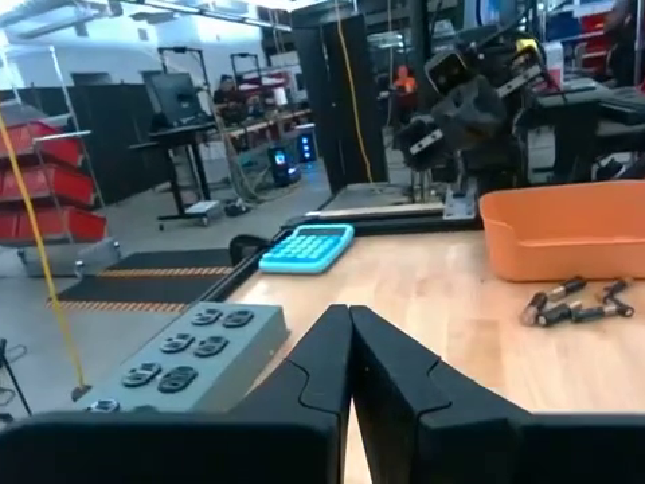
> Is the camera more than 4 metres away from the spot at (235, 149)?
Yep
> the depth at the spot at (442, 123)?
Approx. 0.52 metres
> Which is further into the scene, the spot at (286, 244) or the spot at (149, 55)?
The spot at (149, 55)
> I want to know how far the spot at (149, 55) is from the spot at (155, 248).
Approx. 2.58 metres
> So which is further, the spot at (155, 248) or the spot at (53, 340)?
The spot at (155, 248)
